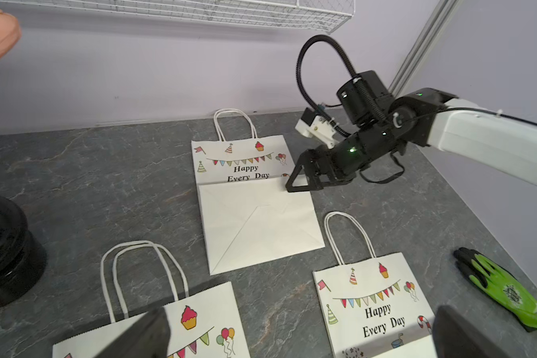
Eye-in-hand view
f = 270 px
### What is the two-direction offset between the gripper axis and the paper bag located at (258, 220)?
left: 66 millimetres, then down: 208 millimetres

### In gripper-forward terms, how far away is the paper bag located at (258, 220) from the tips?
333 millimetres

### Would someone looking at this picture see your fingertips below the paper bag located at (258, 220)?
yes

